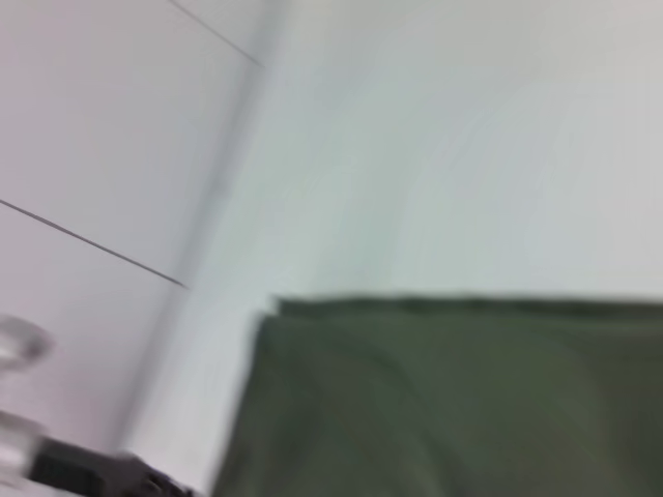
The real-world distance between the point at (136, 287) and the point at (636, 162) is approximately 702 millimeters.
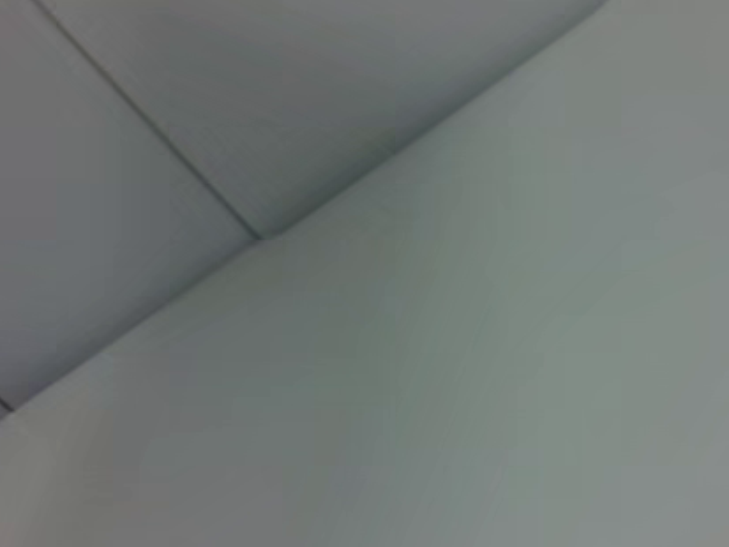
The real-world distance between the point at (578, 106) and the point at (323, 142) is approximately 267 millimeters.
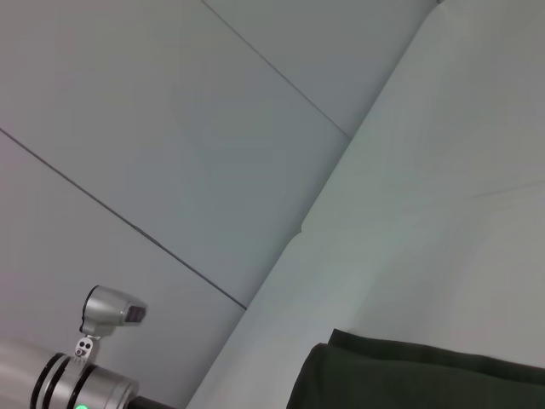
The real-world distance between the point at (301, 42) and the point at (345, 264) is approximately 498 millimeters.
